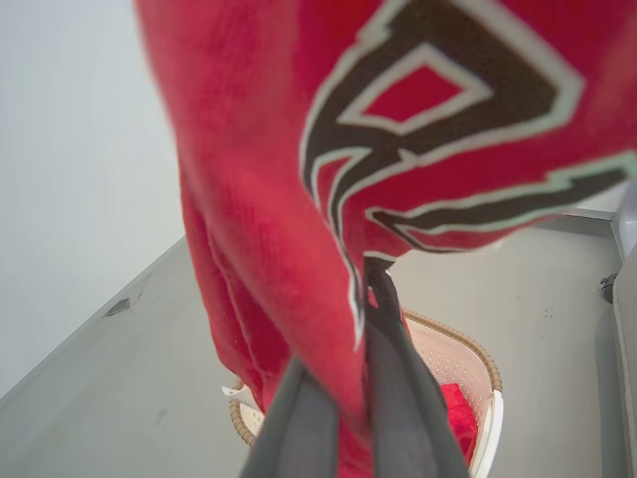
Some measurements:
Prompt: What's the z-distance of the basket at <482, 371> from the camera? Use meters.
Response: about 0.371m

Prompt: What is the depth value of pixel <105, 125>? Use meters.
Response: about 0.623m

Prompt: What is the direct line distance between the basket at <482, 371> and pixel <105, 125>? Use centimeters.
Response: about 74.3cm

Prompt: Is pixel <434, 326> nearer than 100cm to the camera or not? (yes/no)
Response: yes

